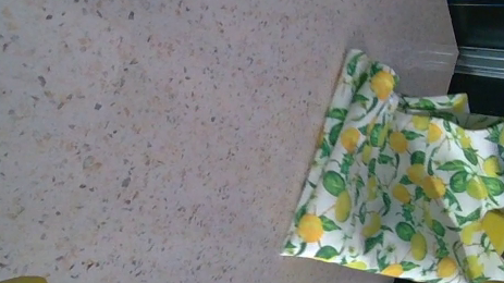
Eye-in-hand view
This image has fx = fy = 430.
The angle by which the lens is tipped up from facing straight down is 57 deg.
